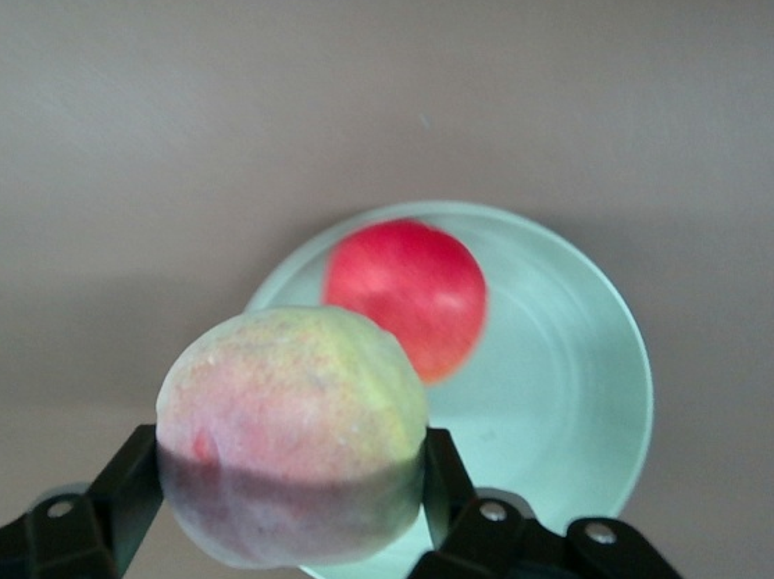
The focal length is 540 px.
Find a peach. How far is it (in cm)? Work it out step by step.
Location: (293, 407)
Endpoints: (157, 437), (423, 437)
Size in pixels = 423 - 157 = 266 px
Physical size ~ 7.2 cm
Depth = focal length * physical size / size in pixels = 540 * 7.2 / 266 = 14.6 cm
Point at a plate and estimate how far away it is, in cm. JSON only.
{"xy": [546, 411], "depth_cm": 30.4}
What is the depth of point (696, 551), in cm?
32.1
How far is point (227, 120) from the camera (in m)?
0.287
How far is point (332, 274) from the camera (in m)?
0.253
